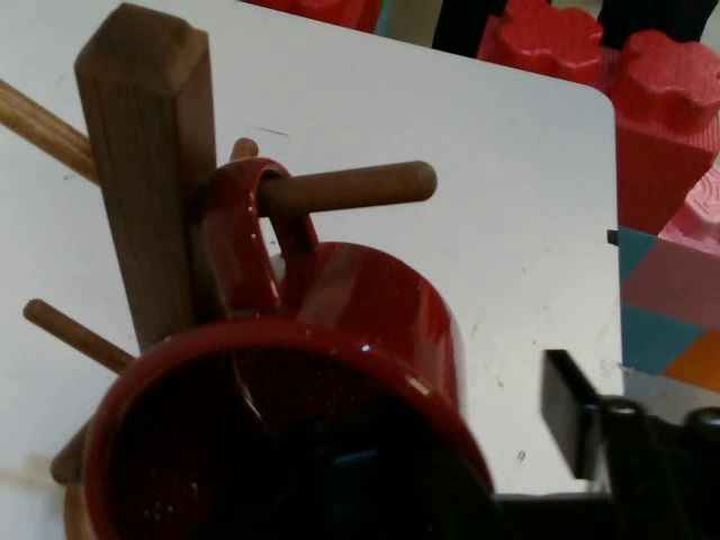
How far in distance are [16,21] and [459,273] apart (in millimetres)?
467

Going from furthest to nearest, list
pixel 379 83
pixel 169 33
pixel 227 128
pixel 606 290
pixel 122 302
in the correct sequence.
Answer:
1. pixel 379 83
2. pixel 227 128
3. pixel 606 290
4. pixel 122 302
5. pixel 169 33

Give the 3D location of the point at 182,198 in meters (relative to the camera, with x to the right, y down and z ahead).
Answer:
(-0.043, -0.017, 0.163)

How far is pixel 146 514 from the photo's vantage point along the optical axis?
176 mm

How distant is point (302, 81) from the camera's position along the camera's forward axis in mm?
635

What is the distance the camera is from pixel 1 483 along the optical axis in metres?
0.390

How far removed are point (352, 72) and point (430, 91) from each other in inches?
3.00

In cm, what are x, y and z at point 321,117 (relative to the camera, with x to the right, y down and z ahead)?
(-3.5, -13.6, 60.9)

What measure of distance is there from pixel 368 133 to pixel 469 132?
0.310 feet

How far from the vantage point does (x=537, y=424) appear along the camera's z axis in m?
0.456

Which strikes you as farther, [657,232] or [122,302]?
[657,232]

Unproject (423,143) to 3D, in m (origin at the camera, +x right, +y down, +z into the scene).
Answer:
(0.056, -0.112, 0.606)

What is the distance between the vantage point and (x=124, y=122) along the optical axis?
0.146 m

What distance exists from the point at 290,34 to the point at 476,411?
0.418 meters

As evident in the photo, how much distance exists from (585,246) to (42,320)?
42.6 centimetres

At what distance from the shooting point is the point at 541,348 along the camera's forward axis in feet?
1.617

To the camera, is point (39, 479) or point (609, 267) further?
point (609, 267)

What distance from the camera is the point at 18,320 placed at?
45.3 centimetres

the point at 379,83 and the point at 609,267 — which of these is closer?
the point at 609,267

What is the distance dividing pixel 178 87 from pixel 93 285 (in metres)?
0.370

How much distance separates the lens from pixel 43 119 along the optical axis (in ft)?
0.550

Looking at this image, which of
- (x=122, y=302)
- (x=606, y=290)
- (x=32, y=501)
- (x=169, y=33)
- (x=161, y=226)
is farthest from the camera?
(x=606, y=290)

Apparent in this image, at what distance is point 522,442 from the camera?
0.447 meters
